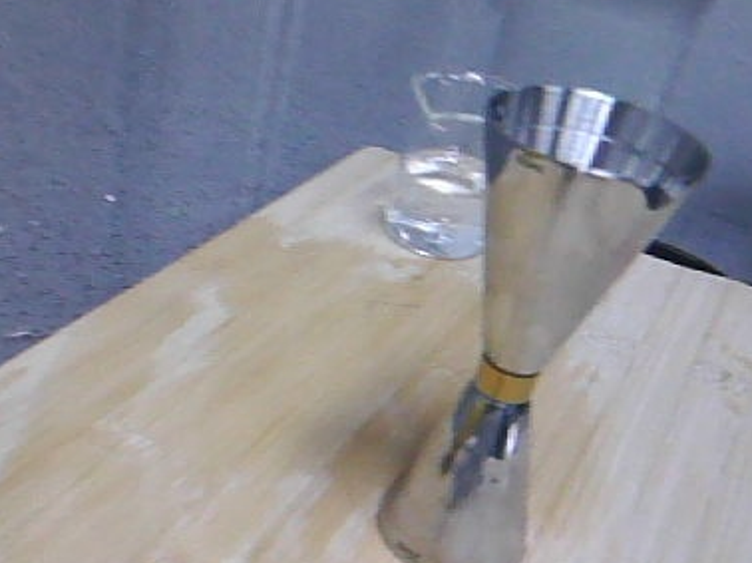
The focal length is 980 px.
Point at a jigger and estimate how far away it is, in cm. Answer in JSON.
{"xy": [524, 355], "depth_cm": 22.2}
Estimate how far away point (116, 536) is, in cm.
24.2
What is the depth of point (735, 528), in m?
0.29
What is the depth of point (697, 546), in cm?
27.8
